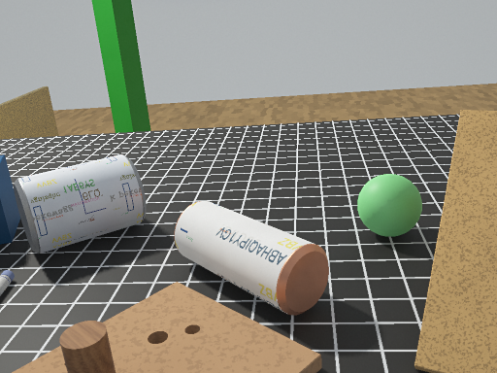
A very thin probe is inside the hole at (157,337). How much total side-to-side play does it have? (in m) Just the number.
0.014
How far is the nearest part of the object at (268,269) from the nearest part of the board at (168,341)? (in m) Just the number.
0.018
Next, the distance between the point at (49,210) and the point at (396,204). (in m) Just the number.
0.306
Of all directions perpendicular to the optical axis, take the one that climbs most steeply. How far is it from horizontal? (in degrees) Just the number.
69
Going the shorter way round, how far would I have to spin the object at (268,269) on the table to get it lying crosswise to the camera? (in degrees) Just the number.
49
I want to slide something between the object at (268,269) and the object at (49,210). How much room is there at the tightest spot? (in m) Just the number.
0.078
